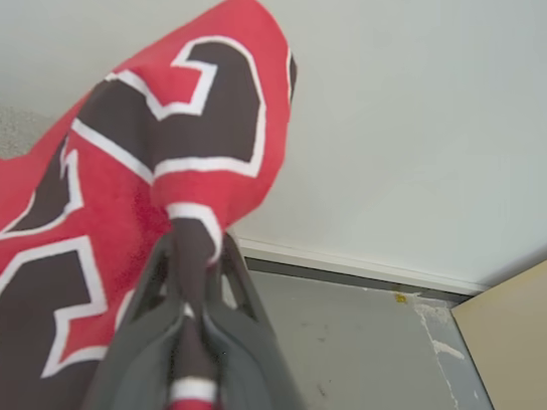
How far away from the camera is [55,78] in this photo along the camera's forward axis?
0.407m

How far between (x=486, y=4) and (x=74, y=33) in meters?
0.341

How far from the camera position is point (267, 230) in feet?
2.117

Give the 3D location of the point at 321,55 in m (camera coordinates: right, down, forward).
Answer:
(0.040, -0.131, 0.450)

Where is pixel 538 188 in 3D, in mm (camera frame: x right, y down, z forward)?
(333, -20, 673)

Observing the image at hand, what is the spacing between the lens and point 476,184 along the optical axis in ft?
2.088

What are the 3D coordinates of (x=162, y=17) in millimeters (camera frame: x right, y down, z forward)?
(-89, -148, 390)

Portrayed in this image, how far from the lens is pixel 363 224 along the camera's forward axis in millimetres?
654

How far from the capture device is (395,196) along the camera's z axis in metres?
0.622

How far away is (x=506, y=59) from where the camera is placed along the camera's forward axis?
0.497 meters

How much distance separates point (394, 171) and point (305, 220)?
12.1 centimetres

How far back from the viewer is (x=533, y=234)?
0.760 meters

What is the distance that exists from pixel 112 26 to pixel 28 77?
8.6 cm

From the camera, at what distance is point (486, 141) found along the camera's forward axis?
57.9 centimetres

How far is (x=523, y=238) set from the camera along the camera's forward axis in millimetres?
763

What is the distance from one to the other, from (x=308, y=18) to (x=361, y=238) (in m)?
0.338

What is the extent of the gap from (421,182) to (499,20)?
0.202 m
